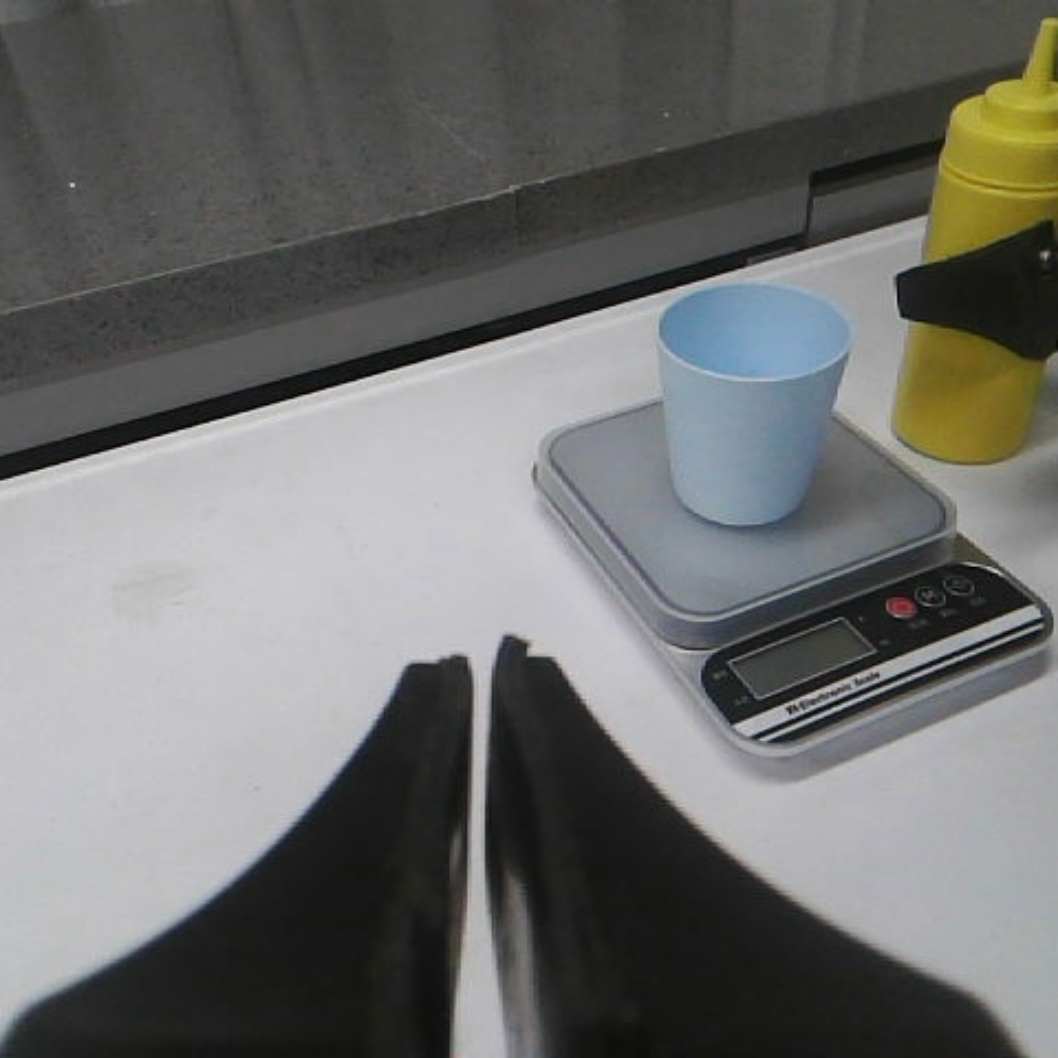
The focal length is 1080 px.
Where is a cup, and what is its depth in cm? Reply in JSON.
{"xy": [750, 351], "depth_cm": 46.5}
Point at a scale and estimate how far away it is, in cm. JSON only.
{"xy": [834, 618], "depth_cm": 43.7}
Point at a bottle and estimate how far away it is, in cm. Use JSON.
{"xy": [1019, 155], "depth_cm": 43.9}
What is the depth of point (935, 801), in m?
0.390
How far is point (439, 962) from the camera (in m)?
0.078
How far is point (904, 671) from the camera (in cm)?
41.4
